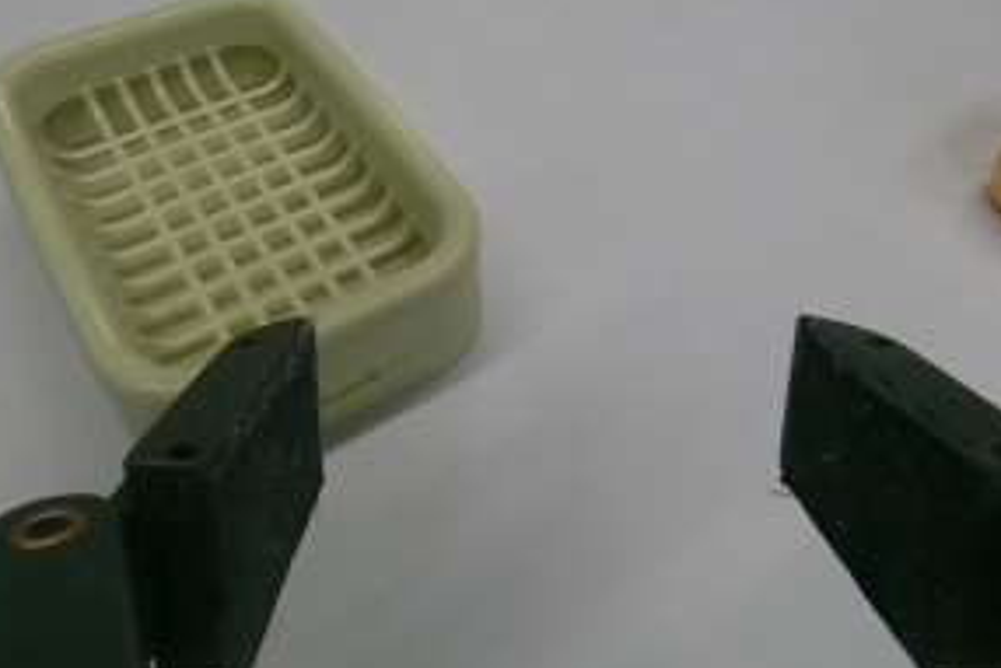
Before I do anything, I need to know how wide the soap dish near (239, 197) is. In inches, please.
3.2 inches.
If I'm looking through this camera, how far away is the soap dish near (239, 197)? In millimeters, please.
190 millimeters.
